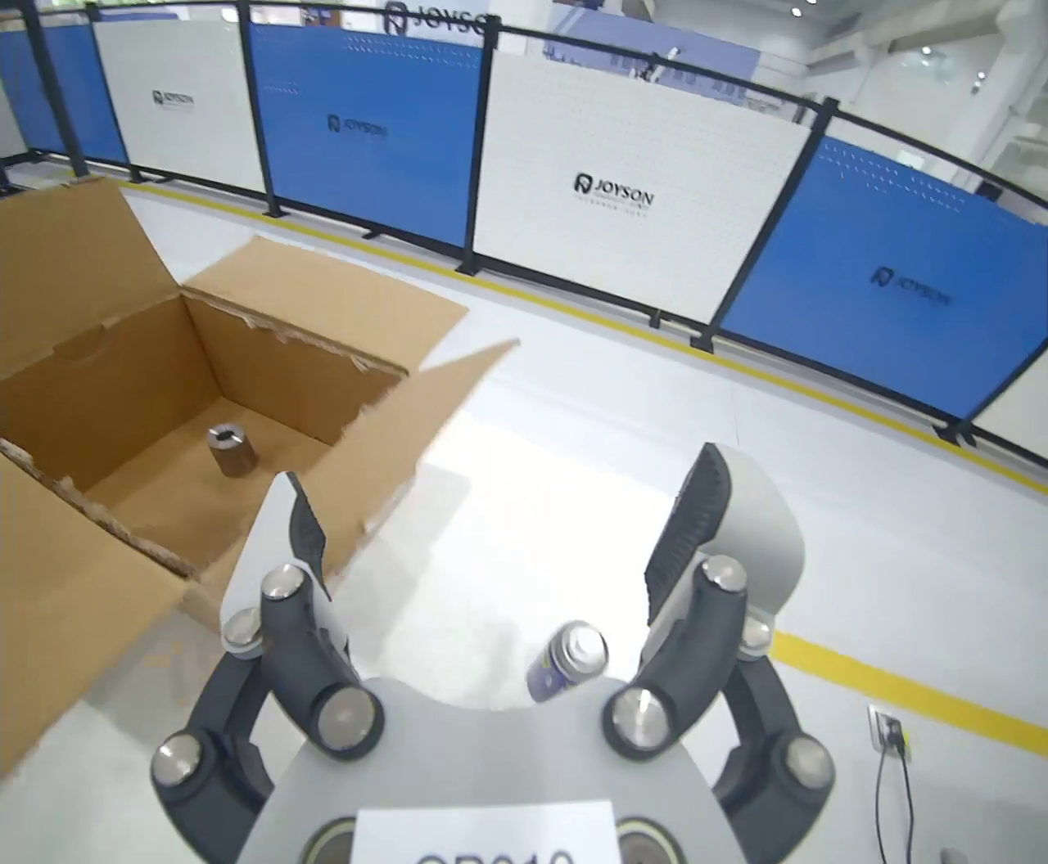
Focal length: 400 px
Work out how long the metal cylinder seen at [232, 448] is. A rough figure will do. Tell me briefly. Best guess, 6 centimeters.
Depth reading at the can seen at [569, 658]? A rough figure will do. Tell me briefly. About 27 centimeters.
depth from camera for the metal cylinder seen at [232, 448]
A rough figure will do. Answer in a sentence. It's 41 centimeters away.
